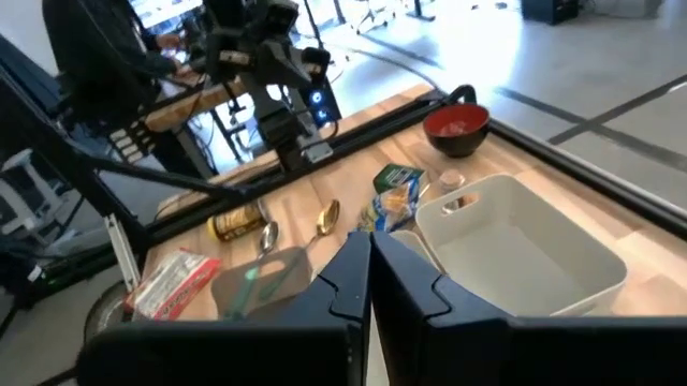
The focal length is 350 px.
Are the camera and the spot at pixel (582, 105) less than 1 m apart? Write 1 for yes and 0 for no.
0
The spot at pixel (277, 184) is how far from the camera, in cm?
Around 76.1 cm.
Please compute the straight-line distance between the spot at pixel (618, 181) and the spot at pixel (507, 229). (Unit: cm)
Around 16.2 cm.
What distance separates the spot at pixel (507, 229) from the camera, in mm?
Around 476 mm.
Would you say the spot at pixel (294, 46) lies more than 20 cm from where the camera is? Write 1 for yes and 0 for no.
1
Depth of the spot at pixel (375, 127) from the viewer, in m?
Around 0.807 m.
